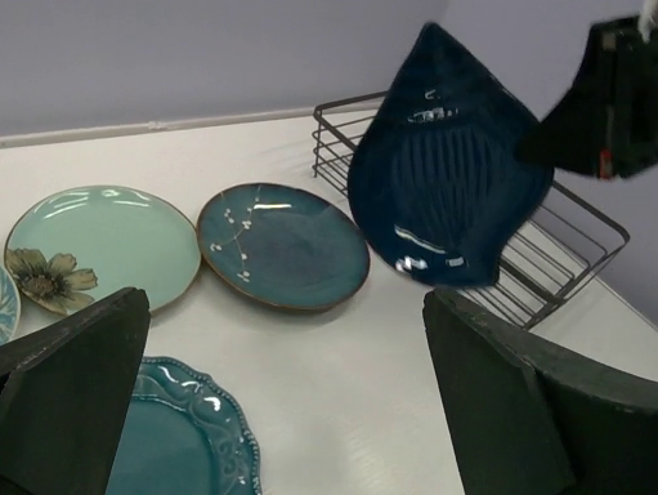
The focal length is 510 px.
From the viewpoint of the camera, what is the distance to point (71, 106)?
65.7 centimetres

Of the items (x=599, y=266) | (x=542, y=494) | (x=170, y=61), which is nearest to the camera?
(x=542, y=494)

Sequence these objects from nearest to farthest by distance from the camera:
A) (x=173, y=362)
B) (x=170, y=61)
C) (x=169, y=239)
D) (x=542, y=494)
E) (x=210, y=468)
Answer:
(x=542, y=494) < (x=210, y=468) < (x=173, y=362) < (x=169, y=239) < (x=170, y=61)

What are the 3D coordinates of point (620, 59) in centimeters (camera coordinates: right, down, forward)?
(17.1, -11.0, 29.9)

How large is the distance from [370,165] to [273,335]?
0.702 feet

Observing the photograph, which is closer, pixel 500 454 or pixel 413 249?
pixel 500 454

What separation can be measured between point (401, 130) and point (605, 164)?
0.509 feet

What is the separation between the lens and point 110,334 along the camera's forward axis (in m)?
0.12

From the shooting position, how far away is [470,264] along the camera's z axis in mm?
413

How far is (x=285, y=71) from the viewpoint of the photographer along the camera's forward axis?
2.729 ft

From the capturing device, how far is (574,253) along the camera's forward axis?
819 mm

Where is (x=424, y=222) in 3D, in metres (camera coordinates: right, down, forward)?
(0.078, -0.021, 0.420)

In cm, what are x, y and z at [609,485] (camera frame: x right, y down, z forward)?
(3.4, 2.9, 6.3)

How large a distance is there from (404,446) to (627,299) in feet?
1.77

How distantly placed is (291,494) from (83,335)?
36.9 cm

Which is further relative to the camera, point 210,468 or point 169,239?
point 169,239

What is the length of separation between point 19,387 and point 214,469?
0.37m

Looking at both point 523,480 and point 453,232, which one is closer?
point 523,480

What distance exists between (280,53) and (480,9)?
38.0 centimetres

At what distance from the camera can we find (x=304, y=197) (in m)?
0.68

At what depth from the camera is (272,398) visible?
0.48 metres

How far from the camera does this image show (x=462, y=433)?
116 millimetres

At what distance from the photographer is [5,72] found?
580mm
